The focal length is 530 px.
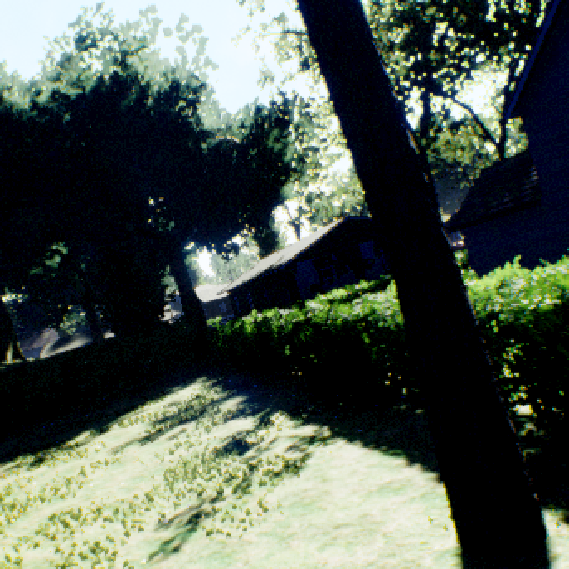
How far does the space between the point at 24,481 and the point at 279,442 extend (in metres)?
8.18

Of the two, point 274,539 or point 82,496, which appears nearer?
point 274,539

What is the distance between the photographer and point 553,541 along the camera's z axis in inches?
214

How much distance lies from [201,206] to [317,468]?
101ft

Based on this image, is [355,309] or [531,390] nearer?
[531,390]

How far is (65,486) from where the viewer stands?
12258mm

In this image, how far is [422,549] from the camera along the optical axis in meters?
5.80

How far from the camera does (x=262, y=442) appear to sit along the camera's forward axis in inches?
457

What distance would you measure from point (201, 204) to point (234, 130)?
674cm

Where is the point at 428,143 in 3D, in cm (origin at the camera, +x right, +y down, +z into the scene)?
(1065, -1058, 4381)

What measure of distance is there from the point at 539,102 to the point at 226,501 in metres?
19.4

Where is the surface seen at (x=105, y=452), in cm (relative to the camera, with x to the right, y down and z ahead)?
(-543, 505, 1501)

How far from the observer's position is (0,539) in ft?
31.3

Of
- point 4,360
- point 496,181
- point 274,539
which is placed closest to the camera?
point 274,539

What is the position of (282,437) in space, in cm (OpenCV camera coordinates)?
(-10, 341, 1159)

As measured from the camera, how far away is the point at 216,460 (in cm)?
1115

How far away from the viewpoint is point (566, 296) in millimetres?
6676

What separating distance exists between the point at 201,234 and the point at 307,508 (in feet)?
134

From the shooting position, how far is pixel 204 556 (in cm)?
681

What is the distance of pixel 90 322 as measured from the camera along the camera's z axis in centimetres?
7484

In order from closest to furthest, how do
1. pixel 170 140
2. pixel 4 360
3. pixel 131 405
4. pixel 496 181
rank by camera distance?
pixel 131 405 → pixel 496 181 → pixel 170 140 → pixel 4 360

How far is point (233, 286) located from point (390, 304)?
136ft

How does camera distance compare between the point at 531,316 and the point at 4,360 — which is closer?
the point at 531,316
